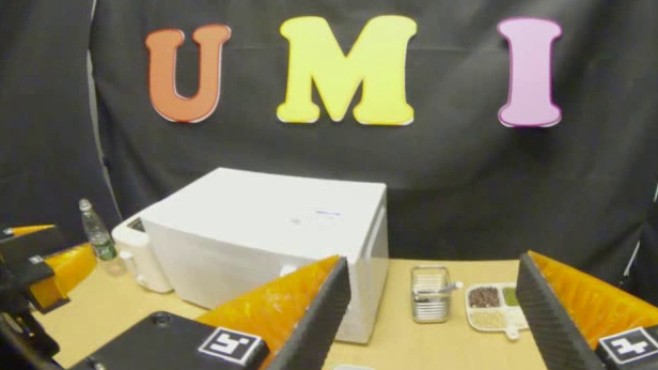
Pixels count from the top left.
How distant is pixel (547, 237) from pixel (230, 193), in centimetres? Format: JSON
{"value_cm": 83.8}
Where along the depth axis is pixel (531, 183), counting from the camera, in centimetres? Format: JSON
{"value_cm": 77.9}
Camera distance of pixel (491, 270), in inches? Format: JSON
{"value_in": 28.5}
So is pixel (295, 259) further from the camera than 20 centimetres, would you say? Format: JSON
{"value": true}
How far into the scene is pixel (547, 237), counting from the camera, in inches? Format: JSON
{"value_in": 32.6}
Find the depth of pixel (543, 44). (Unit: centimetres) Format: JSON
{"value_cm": 63.5}
